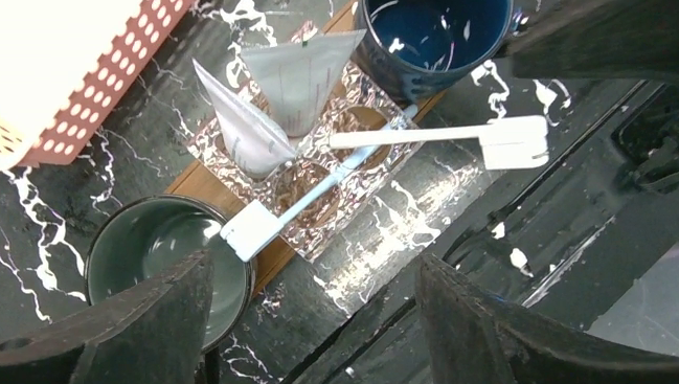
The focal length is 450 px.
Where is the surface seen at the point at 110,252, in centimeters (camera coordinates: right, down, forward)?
(-13.1, 3.5, 25.1)

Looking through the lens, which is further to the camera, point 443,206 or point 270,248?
point 443,206

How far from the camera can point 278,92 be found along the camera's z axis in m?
0.212

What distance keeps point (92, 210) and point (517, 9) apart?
381 millimetres

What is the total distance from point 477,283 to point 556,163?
122mm

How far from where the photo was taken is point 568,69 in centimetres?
10.5

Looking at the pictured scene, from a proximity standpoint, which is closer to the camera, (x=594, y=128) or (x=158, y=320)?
(x=158, y=320)

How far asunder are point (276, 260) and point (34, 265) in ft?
0.617

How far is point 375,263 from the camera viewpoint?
0.366m

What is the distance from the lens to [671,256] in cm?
39.7

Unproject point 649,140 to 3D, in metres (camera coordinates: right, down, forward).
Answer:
(0.262, -0.043, 0.393)

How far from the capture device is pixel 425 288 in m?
0.138

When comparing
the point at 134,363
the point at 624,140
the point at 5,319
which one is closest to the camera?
the point at 134,363

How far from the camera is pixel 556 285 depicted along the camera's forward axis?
1.257 ft

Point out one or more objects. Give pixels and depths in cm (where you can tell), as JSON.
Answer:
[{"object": "pink basket", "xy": [130, 73], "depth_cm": 33.2}, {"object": "brown wooden tray", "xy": [197, 178]}, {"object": "clear plastic box", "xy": [311, 234]}, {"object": "blue mug", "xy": [433, 17], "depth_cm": 34.4}, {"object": "grey-green mug", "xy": [161, 257]}]

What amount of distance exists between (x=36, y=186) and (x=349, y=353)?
0.280 meters

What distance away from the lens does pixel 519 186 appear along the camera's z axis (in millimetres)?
388

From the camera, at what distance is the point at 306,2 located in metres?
0.368
